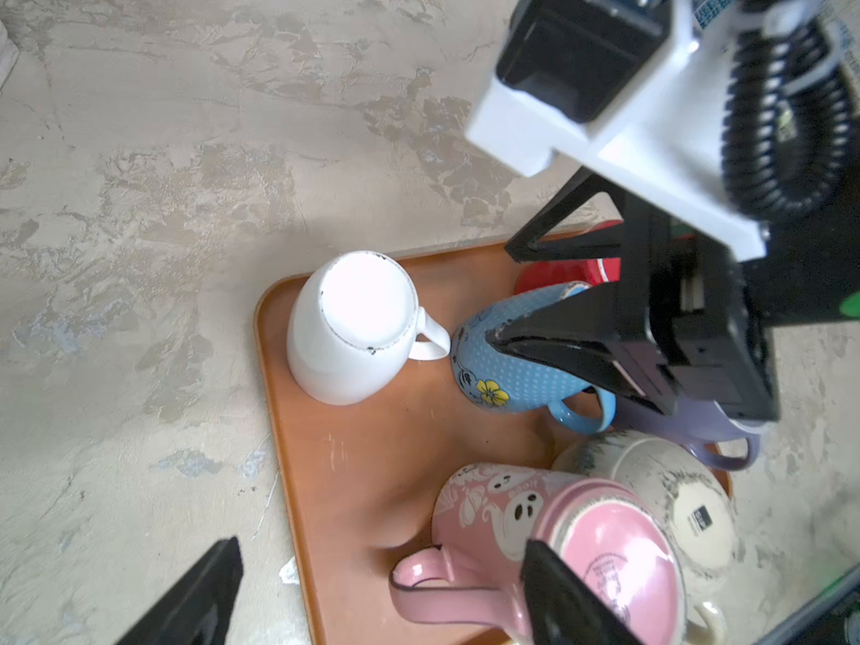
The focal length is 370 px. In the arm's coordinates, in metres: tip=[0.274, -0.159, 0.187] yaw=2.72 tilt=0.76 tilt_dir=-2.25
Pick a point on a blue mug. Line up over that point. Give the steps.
Blue mug: pixel (509, 385)
Where the gripper would land: (317, 462)
Error right in the image ~ 0.122 m
Error up in the image ~ 0.047 m
Image right, in the arm's axes = (cos(yaw), sin(yaw)) = (cos(2.72), sin(2.72)) = (-0.912, 0.409)
Image up, in the arm's axes = (-sin(yaw), cos(yaw)) = (-0.409, -0.912)
Move = error right * image right + error up * image up = 0.122 * (-0.912, 0.409) + 0.047 * (-0.409, -0.912) = (-0.130, 0.007) m
Target = tip + move = (0.274, -0.159) + (-0.130, 0.007) = (0.144, -0.152) m
Distance to move = sqrt((-0.130)**2 + 0.007**2) = 0.130 m
Lined up already (within 0.02 m)? 0.130 >= 0.02, so no
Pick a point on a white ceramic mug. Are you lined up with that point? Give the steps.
White ceramic mug: pixel (673, 483)
Where the gripper would land: (317, 462)
Error right in the image ~ 0.207 m
Error up in the image ~ -0.009 m
Image right, in the arm's axes = (cos(yaw), sin(yaw)) = (cos(2.72), sin(2.72)) = (-0.912, 0.409)
Image up, in the arm's axes = (-sin(yaw), cos(yaw)) = (-0.409, -0.912)
Move = error right * image right + error up * image up = 0.207 * (-0.912, 0.409) + (-0.009) * (-0.409, -0.912) = (-0.185, 0.093) m
Target = tip + move = (0.274, -0.159) + (-0.185, 0.093) = (0.089, -0.066) m
Distance to move = sqrt((-0.185)**2 + 0.093**2) = 0.207 m
Lined up (within 0.02 m)? 0.207 >= 0.02, so no
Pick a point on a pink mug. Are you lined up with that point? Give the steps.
Pink mug: pixel (502, 506)
Where the gripper would land: (317, 462)
Error right in the image ~ 0.093 m
Error up in the image ~ -0.017 m
Image right, in the arm's axes = (cos(yaw), sin(yaw)) = (cos(2.72), sin(2.72)) = (-0.912, 0.409)
Image up, in the arm's axes = (-sin(yaw), cos(yaw)) = (-0.409, -0.912)
Move = error right * image right + error up * image up = 0.093 * (-0.912, 0.409) + (-0.017) * (-0.409, -0.912) = (-0.078, 0.054) m
Target = tip + move = (0.274, -0.159) + (-0.078, 0.054) = (0.196, -0.105) m
Distance to move = sqrt((-0.078)**2 + 0.054**2) = 0.095 m
Lined up (within 0.02 m)? 0.095 >= 0.02, so no
